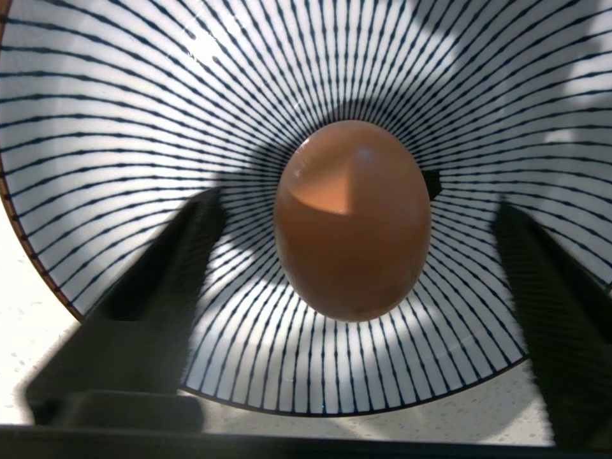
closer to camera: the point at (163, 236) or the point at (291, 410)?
the point at (163, 236)
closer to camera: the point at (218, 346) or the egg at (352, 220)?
the egg at (352, 220)
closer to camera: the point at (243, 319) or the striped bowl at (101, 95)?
the striped bowl at (101, 95)
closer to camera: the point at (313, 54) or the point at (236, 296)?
the point at (313, 54)
